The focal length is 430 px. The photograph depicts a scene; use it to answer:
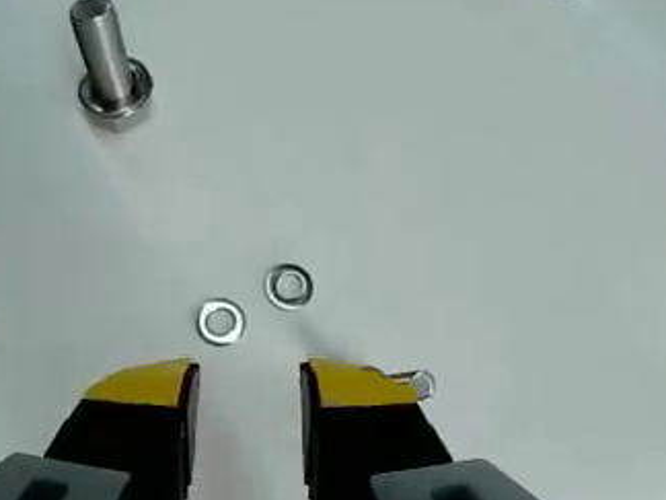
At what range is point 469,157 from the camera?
220 mm

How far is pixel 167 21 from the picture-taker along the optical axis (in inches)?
8.26

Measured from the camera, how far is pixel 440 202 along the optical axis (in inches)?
8.12

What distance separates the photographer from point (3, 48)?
18.0 cm

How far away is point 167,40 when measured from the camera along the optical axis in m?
0.205

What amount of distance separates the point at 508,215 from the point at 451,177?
37 mm

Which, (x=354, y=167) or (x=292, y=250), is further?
(x=354, y=167)

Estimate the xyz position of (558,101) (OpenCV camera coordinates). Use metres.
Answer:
(0.159, -0.090, 0.257)

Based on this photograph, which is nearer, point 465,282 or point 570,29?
point 465,282

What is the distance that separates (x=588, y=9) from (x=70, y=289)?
1.551 ft

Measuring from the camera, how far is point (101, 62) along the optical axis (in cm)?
14.5

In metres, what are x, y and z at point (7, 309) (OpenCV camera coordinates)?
(-0.131, 0.031, 0.143)

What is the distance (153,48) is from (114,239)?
0.368 ft

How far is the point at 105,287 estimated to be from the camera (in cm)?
15.8

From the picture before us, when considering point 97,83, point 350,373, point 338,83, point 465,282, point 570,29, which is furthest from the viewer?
point 570,29

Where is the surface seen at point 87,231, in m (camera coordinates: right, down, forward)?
(-0.103, -0.005, 0.163)

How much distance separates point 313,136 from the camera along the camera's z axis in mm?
203

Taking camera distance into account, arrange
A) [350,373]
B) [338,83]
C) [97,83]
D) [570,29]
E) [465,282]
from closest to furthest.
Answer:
[350,373], [97,83], [465,282], [338,83], [570,29]

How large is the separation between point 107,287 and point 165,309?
0.084ft

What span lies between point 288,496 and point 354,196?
13.1 cm

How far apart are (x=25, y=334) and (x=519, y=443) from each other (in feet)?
0.717

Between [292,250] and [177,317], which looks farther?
[292,250]

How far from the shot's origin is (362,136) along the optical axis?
209 millimetres
